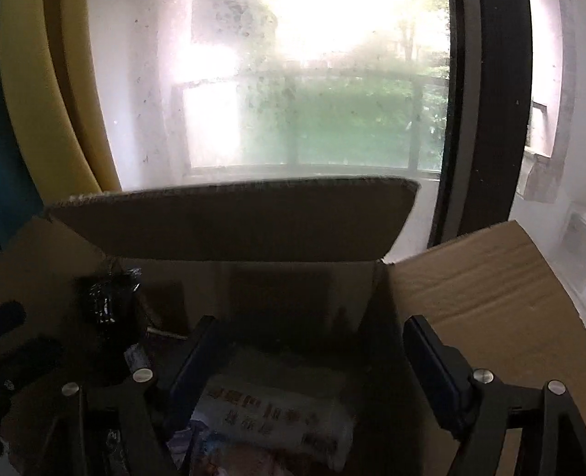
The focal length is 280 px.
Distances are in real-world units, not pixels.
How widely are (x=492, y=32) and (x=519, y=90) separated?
2.40 inches

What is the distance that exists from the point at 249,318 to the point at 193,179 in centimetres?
18.3

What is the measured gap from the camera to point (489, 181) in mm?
225

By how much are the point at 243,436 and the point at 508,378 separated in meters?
0.179

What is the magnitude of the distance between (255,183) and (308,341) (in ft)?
0.664

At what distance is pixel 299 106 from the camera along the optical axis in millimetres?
272

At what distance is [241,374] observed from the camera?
0.702ft

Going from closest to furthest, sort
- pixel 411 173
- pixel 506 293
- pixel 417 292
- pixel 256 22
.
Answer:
pixel 506 293, pixel 417 292, pixel 256 22, pixel 411 173

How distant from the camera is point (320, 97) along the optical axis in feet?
0.867

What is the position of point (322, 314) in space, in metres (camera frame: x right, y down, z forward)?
(0.028, 0.072, 0.259)

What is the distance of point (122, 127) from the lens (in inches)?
11.04

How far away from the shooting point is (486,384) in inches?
2.35

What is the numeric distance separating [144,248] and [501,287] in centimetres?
27.2

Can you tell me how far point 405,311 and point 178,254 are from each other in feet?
0.608

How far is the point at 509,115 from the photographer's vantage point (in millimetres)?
187

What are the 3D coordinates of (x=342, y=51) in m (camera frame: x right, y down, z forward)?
(0.047, -0.187, 0.235)

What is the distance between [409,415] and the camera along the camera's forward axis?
12.6 centimetres

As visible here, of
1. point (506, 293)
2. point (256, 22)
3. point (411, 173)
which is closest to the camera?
point (506, 293)

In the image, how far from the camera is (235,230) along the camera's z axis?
0.590 feet

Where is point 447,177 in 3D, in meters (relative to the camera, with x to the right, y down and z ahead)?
(0.166, -0.066, 0.268)

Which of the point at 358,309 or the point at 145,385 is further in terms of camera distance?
the point at 358,309

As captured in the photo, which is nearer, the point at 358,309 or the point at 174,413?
the point at 174,413

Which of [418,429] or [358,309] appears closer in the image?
[418,429]
